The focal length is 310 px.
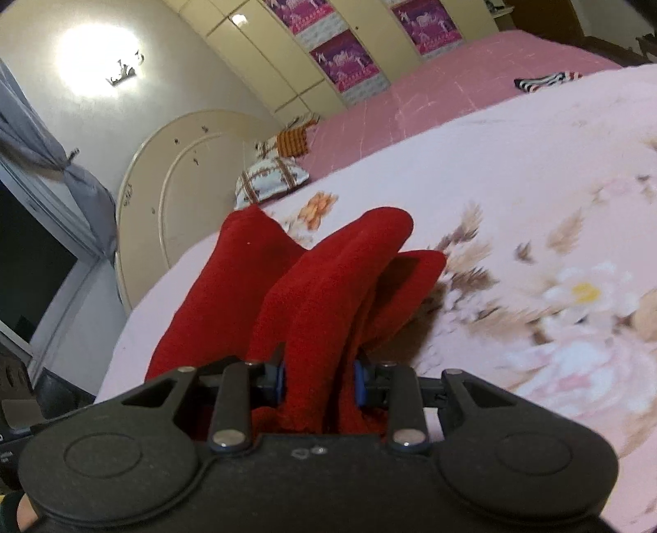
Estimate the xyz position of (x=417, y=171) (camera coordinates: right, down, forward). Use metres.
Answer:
(0.119, -0.133, 0.349)

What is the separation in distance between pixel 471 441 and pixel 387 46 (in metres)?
2.576

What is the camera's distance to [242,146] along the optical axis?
184.4cm

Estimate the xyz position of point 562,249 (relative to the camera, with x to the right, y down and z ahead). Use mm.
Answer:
(182, -22, 177)

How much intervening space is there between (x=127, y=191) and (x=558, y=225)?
1442 millimetres

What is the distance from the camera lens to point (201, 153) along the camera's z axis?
1538mm

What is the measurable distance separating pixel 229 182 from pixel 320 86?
4.096 ft

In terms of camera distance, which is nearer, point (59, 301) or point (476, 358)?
point (476, 358)

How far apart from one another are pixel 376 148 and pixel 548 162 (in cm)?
102.6

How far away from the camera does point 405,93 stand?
126.7 cm

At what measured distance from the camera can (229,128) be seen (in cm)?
179.0

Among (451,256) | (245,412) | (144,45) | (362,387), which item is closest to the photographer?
(245,412)

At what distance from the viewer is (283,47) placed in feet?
6.266

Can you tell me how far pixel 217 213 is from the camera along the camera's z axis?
5.040 ft

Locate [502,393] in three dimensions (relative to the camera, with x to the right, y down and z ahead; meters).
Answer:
(0.052, 0.033, 0.071)

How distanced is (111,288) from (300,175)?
97.5cm

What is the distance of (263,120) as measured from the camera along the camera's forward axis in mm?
2169

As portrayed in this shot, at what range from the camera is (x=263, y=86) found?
86.26 inches

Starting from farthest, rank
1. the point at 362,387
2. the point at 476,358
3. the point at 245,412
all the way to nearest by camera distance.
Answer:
the point at 476,358
the point at 362,387
the point at 245,412

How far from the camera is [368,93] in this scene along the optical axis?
84.55 inches

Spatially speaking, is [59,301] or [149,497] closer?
[149,497]

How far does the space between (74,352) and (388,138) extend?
151.7 centimetres

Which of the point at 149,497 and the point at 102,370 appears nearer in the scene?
the point at 149,497
